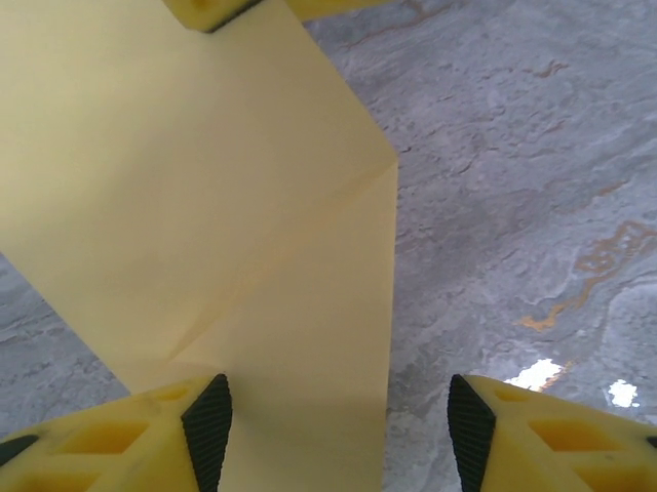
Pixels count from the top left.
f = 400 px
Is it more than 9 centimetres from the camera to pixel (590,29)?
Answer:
Yes
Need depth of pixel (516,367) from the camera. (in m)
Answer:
0.128 metres
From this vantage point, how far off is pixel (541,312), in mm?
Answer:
130 millimetres
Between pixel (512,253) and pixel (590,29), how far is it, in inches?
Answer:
3.5 inches
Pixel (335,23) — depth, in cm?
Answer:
14.5 centimetres
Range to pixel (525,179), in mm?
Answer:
137 millimetres
